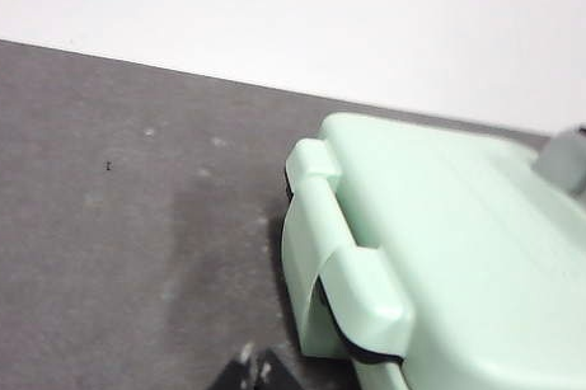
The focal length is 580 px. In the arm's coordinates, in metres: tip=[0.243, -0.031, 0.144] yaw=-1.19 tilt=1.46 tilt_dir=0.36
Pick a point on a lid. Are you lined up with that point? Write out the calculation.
Lid: at (512, 287)
Where the gripper would land if it went straight down: below the picture
Error right in the picture ≈ 0.120 m
Error up in the picture ≈ 0.118 m
Picture right, in the arm's axes = (cos(yaw), sin(yaw)) = (cos(-1.19), sin(-1.19)) = (0.372, -0.928)
Picture up, in the arm's axes = (-sin(yaw), cos(yaw)) = (0.928, 0.372)
Move = error right × picture right + error up × picture up = 0.120 × (0.372, -0.928) + 0.118 × (0.928, 0.372) = (0.154, -0.067) m
Goal = tip + move = (0.243, -0.031) + (0.154, -0.067) = (0.397, -0.098) m
Distance to move = √(0.154² + (-0.067)²) = 0.168 m
Lined up (within 0.02 m)? 0.168 ≥ 0.02, so no
